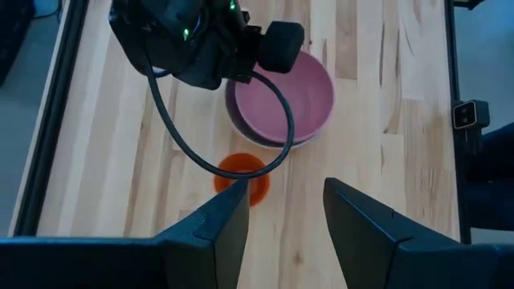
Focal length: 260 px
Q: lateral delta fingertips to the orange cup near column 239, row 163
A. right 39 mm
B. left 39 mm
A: B
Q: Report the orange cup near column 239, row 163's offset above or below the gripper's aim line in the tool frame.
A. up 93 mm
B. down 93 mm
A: B
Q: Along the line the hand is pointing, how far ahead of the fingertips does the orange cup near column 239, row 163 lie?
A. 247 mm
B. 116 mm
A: A
